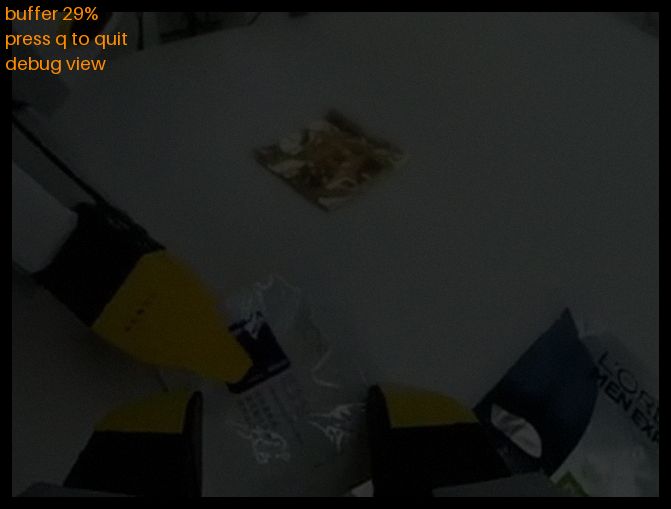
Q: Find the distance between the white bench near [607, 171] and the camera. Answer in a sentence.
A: The white bench near [607, 171] lies at roughly 0.230 m from the camera.
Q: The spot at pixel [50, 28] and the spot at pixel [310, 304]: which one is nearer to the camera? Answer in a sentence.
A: In the depth comparison of the spot at pixel [50, 28] and the spot at pixel [310, 304], the closer one is the spot at pixel [50, 28].
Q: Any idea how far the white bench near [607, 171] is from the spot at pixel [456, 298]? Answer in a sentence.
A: The white bench near [607, 171] and the spot at pixel [456, 298] sit about 0.166 m from each other.
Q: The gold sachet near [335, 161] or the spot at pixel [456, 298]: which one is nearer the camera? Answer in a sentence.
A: Of the gold sachet near [335, 161] and the spot at pixel [456, 298], the one in front from the camera's view is the spot at pixel [456, 298].
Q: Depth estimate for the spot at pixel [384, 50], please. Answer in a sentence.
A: The distance from the camera to the spot at pixel [384, 50] is 0.346 m.
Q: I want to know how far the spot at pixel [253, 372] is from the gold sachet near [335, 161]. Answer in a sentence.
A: The vector from the spot at pixel [253, 372] to the gold sachet near [335, 161] has a length of 0.126 m.
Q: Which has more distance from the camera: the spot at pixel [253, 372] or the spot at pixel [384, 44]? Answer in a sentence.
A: Between the spot at pixel [384, 44] and the spot at pixel [253, 372], the object deeper in the scene is the spot at pixel [384, 44].
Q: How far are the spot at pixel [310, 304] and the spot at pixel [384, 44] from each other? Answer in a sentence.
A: A straight line from the spot at pixel [310, 304] to the spot at pixel [384, 44] would be 0.302 m long.
